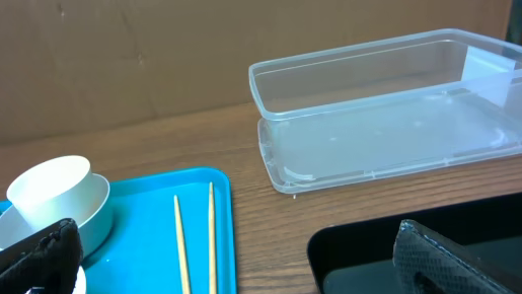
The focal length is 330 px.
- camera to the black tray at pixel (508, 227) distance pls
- 27.5cm.
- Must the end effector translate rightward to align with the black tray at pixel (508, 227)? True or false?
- True.
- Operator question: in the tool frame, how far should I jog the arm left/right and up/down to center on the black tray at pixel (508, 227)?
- Right 22.9cm / down 12.9cm.
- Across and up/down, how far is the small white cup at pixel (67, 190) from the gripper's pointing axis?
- Left 16.1cm / down 12.0cm.
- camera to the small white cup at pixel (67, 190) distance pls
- 30.9cm.
